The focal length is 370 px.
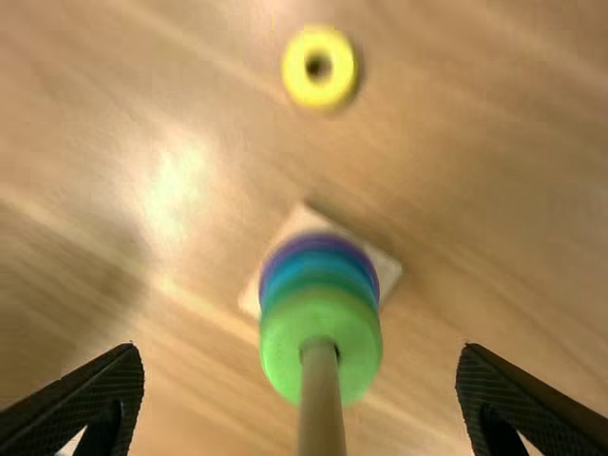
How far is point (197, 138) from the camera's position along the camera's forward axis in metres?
0.260

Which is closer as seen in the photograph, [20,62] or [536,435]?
[536,435]

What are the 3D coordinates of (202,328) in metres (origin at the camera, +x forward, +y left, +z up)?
(0.282, 0.073, -0.076)

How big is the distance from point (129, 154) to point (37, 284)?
0.129 meters

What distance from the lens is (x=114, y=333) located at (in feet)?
0.941

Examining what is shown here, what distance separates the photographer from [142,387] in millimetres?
97

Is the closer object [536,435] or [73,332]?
[536,435]

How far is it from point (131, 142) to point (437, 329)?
261 millimetres

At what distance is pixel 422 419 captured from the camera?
0.284m

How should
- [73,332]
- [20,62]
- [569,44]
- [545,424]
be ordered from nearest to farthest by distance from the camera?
[545,424], [569,44], [20,62], [73,332]

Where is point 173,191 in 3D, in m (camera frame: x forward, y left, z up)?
(0.267, 0.090, 0.028)

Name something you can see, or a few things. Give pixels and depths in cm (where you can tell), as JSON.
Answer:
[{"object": "purple ring", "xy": [270, 268]}, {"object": "upright wooden peg", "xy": [321, 403], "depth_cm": 11.7}, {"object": "light green ring", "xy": [284, 351]}]

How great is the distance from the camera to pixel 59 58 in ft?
0.840

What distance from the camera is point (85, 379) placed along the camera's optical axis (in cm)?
7.3

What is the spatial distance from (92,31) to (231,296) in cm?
21.0

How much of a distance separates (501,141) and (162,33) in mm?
241

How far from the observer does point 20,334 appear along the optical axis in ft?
0.957

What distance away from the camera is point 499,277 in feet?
0.862
